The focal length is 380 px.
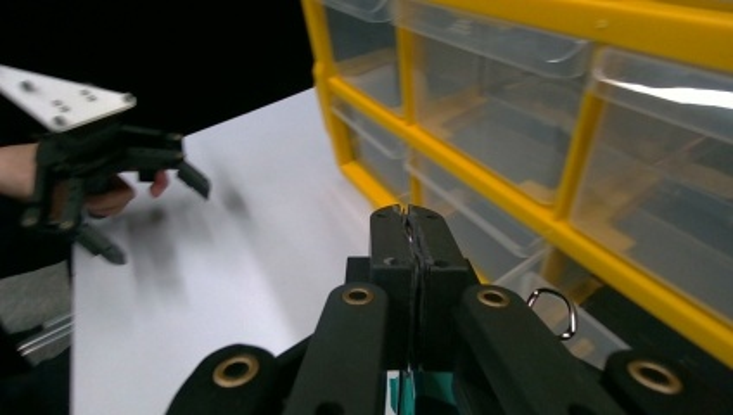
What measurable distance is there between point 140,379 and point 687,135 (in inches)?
13.91

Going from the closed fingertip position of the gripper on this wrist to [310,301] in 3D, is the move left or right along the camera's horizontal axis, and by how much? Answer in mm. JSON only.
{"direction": "left", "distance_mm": 55}

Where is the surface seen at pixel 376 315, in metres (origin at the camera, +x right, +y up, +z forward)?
(0.002, -0.019, 0.065)

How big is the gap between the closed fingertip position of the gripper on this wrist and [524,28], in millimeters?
95

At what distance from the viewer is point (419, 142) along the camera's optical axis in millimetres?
254

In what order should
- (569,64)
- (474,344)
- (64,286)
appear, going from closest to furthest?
(474,344) < (569,64) < (64,286)

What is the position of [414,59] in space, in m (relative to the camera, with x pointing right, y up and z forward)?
(0.029, 0.089, 0.225)

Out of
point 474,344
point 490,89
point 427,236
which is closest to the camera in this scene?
point 474,344

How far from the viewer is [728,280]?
129 millimetres

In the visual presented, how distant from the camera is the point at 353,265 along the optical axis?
0.296 ft

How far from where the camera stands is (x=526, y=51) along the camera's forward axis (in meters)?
0.144

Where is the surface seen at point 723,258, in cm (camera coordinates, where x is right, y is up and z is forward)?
(12.2, -1.7, 12.7)

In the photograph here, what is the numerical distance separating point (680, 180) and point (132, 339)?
37.3cm

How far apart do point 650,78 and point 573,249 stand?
8.6cm

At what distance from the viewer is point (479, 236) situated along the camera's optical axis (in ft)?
0.836

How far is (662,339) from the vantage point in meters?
0.230

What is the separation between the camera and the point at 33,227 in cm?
28.3

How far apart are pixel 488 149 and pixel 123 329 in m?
0.326

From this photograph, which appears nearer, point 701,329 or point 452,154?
point 701,329

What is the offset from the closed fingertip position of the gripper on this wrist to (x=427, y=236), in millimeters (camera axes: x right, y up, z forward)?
(6, 0, -22)

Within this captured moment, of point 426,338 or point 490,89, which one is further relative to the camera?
point 490,89

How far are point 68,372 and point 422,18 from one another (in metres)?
0.482

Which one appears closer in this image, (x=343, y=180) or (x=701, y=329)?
(x=701, y=329)

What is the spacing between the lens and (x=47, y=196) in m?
0.297

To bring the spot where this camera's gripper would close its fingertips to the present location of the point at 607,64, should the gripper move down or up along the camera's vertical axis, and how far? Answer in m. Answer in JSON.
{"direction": "up", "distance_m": 0.053}

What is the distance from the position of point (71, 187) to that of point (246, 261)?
0.154 meters

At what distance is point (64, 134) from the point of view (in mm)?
296
